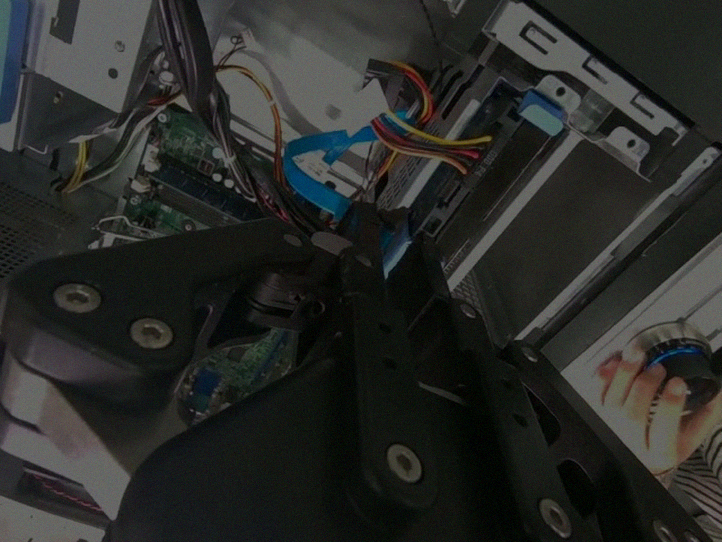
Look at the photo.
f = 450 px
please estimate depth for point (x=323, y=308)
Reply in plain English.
Estimated at 4.4 inches.
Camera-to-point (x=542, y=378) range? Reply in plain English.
Around 4.3 inches.
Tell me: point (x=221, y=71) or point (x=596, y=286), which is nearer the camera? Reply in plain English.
Pretty sure it's point (x=596, y=286).
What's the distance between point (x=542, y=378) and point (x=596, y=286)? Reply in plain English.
Roughly 4.0 inches in a straight line.
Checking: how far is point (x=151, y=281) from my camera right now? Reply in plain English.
Its depth is about 3.0 inches.
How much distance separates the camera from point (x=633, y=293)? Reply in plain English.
Point (x=633, y=293) sits about 7.3 inches away.
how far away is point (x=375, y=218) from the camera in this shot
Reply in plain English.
Looks like 5.7 inches.
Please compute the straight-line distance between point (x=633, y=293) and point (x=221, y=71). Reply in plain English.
Straight line: 10.4 inches.
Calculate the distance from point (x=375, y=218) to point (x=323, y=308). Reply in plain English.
Around 1.8 inches, point to point.
